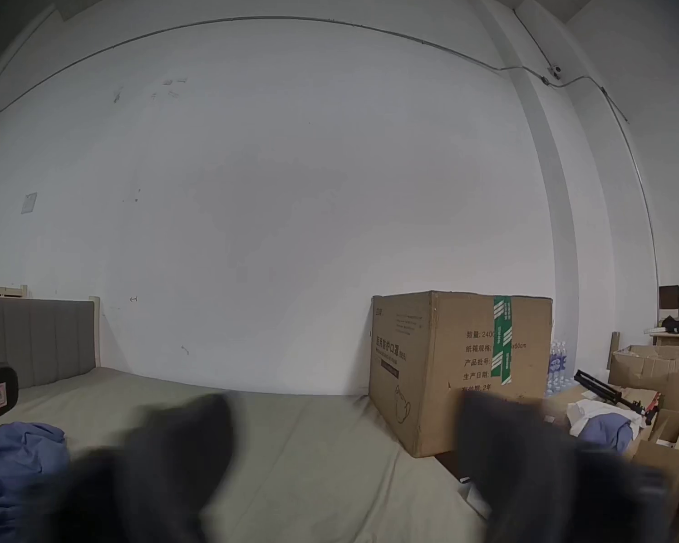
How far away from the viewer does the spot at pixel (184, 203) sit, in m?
1.178 meters.
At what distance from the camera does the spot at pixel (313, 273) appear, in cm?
123.3 centimeters.
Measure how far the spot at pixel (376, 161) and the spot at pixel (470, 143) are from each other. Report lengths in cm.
74.9 centimeters.
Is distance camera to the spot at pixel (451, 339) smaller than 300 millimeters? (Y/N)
N.
